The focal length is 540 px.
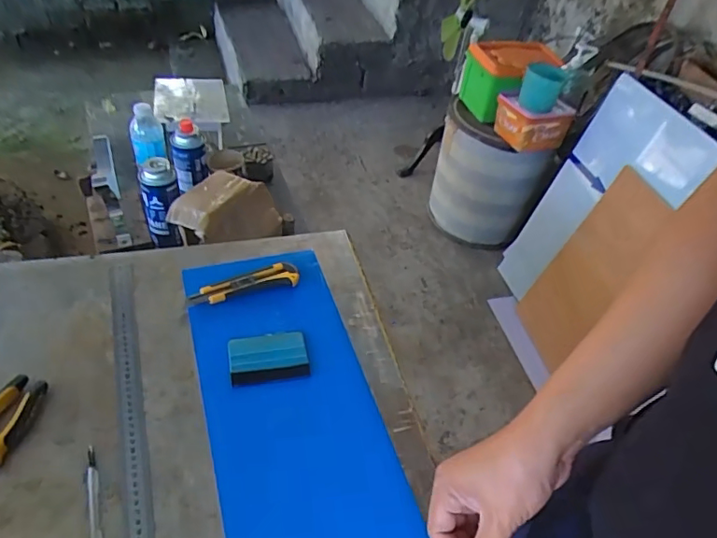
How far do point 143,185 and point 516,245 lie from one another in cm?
133.9

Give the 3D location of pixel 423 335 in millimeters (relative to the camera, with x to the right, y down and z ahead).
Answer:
(205, 211, 1721)

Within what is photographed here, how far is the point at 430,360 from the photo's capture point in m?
1.63

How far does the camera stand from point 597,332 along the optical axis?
1.384 ft

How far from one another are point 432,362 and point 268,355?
1001 mm

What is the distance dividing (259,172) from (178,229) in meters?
0.27

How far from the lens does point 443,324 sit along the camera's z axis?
1753mm

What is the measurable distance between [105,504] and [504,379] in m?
1.27

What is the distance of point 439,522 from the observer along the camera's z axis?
1.439 ft

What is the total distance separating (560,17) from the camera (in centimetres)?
252.2

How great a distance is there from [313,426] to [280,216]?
0.52 meters

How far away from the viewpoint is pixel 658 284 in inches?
15.43

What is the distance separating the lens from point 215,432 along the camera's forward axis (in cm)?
61.8

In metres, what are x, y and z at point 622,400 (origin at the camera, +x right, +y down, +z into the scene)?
(0.196, 0.098, 0.405)

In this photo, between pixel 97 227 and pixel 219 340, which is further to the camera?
pixel 97 227

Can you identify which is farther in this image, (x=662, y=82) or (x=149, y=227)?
(x=662, y=82)

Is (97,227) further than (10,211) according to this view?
No

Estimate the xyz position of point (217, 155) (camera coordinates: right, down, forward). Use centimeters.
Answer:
(-28.7, -23.2, 111.2)

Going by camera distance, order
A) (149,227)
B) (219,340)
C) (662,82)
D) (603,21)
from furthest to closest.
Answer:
(603,21) → (662,82) → (149,227) → (219,340)

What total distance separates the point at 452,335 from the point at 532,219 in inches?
20.25

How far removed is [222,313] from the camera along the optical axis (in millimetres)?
728

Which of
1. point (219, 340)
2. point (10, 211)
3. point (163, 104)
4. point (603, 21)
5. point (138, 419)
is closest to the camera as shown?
point (138, 419)

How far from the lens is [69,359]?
665 millimetres
